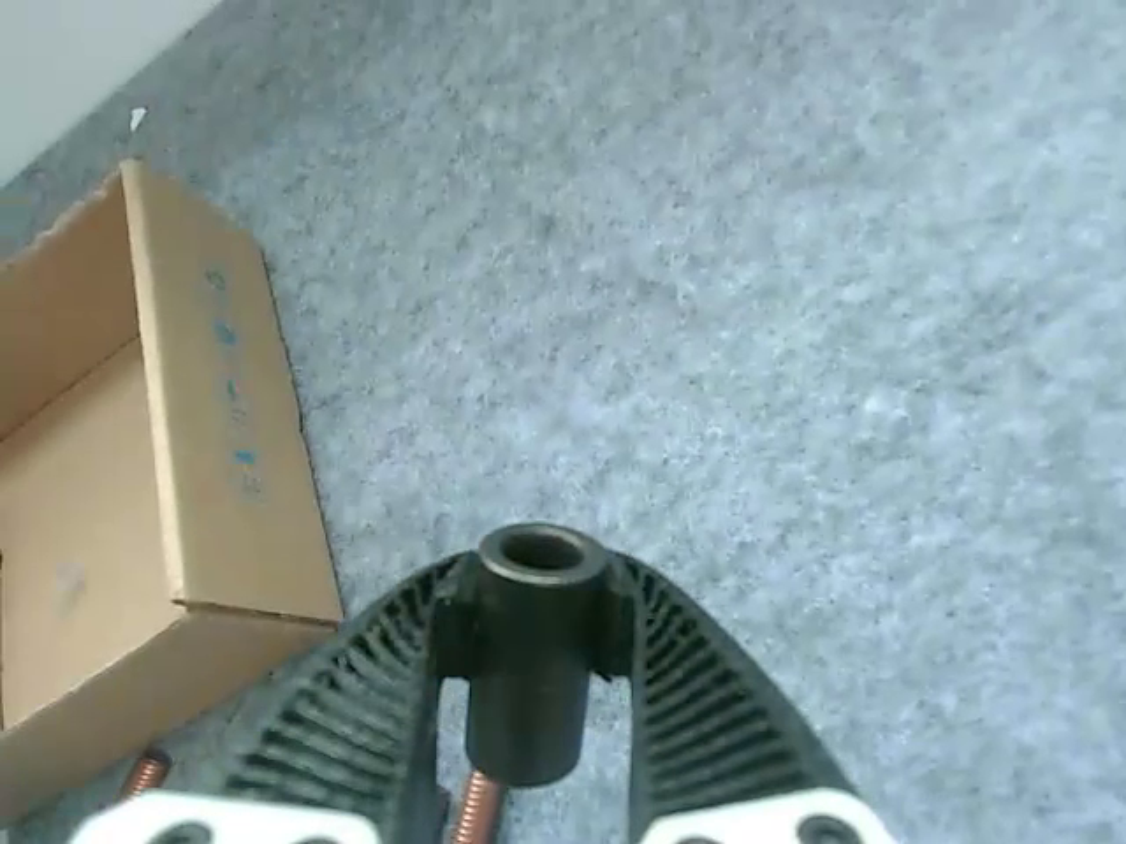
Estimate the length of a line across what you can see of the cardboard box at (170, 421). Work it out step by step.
Real size ≈ 16.6 cm
Edge pixels: (170, 181), (170, 728)
Size in pixels = 728 - 181 = 547 px
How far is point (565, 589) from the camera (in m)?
0.109
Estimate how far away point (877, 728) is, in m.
0.154
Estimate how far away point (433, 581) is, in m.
0.116
